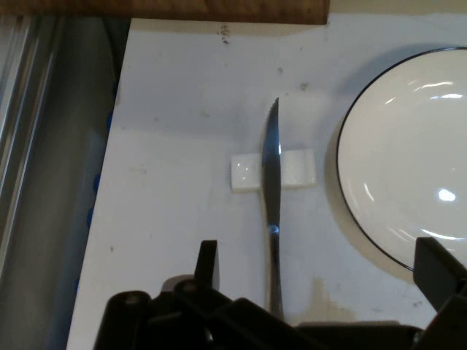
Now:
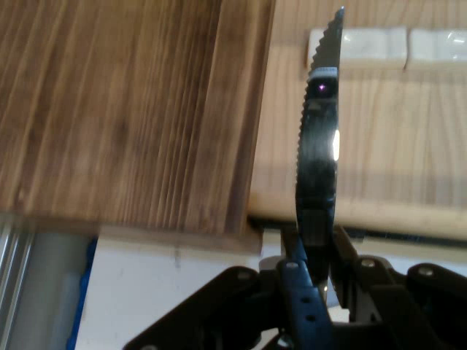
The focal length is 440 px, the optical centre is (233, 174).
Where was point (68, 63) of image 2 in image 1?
out of view
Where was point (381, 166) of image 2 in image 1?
out of view
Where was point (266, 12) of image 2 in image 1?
out of view
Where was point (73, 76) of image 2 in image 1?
out of view
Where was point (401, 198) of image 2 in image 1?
out of view
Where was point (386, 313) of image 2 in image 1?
on the gripper
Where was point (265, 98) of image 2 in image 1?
out of view
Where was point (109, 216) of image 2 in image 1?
out of view
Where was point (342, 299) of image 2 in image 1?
out of view
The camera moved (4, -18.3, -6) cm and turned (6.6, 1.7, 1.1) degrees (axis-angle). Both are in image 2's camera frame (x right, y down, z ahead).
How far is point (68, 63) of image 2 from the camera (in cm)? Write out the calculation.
Match in image 1: out of view, so can't triangulate
Depth: about 44.2 cm
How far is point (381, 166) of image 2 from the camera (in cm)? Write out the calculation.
Match in image 1: out of view, so can't triangulate
Depth: about 47.0 cm
